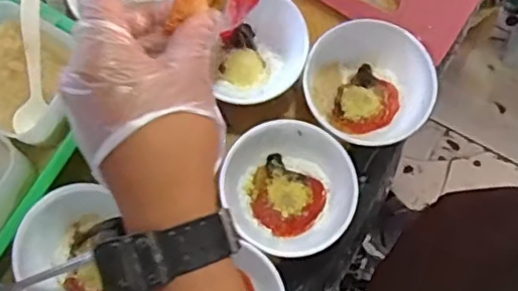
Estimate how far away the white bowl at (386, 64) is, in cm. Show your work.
Edge pixels: (301, 82), (438, 82)
True size ≈ 10.3 cm
Apparent size = 438 − 301 = 137 px
Focal length ≈ 600 px
Distance from the camera = focal length × true size / apparent size = 600 × 10.3 / 137 = 45.1 cm
